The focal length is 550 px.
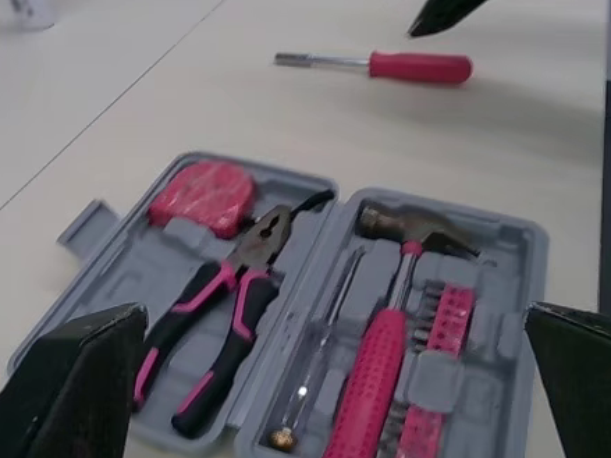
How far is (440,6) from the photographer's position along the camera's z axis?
1.473 ft

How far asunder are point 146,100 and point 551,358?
0.436 m

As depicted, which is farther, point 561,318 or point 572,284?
point 572,284

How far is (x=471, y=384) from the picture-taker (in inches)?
10.41

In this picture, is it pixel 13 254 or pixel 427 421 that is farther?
pixel 13 254

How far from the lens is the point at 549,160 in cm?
39.3

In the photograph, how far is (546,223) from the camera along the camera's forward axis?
13.76 inches

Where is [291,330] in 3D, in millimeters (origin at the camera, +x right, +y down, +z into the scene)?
(-7, 52, 277)

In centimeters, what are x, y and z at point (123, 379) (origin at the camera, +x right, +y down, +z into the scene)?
(-2.9, 2.4, 8.4)

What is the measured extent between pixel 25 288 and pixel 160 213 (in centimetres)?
9.3

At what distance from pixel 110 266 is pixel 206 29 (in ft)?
1.066

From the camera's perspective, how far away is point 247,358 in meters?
0.273

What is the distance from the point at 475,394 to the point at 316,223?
0.438 feet

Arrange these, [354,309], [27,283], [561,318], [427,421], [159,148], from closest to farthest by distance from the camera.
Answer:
[561,318] → [427,421] → [354,309] → [27,283] → [159,148]

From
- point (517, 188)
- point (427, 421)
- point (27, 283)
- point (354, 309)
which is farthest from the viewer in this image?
point (517, 188)

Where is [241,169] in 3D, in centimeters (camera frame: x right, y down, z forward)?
(-4.3, -4.0, 37.2)

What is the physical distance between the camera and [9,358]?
0.286m

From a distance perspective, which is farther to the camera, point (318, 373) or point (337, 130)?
point (337, 130)

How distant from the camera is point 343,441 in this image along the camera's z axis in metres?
0.235

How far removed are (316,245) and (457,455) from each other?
0.137 metres

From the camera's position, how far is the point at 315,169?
1.294ft

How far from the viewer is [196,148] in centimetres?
41.8

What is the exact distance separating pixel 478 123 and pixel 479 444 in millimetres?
260
